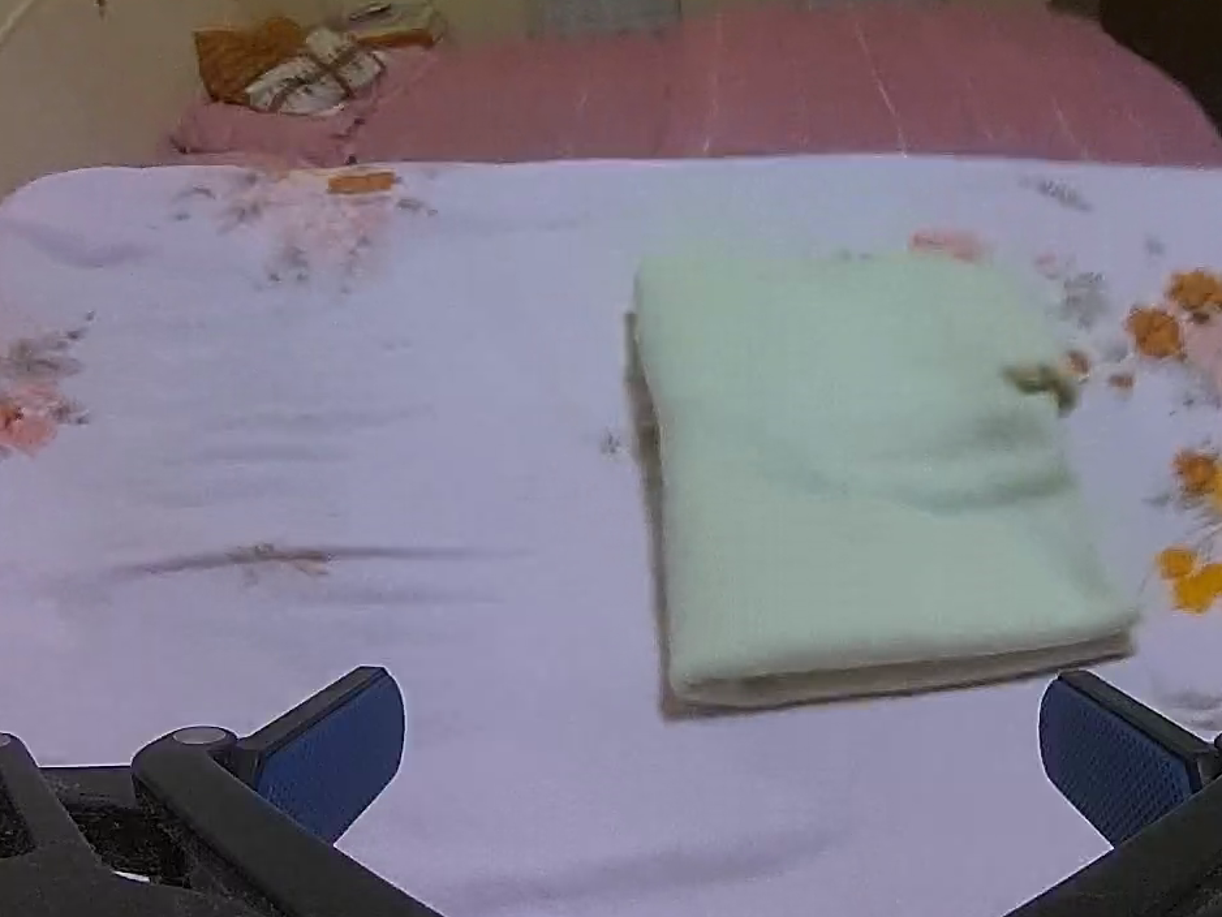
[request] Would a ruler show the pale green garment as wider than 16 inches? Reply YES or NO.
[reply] NO.
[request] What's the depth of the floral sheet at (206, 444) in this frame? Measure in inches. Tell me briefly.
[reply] 18.2 inches from the camera.
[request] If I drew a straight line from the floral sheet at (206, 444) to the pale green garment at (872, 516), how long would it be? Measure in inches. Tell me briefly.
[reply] Around 13.5 inches.
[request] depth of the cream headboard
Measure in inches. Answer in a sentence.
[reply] Its depth is about 43.7 inches.
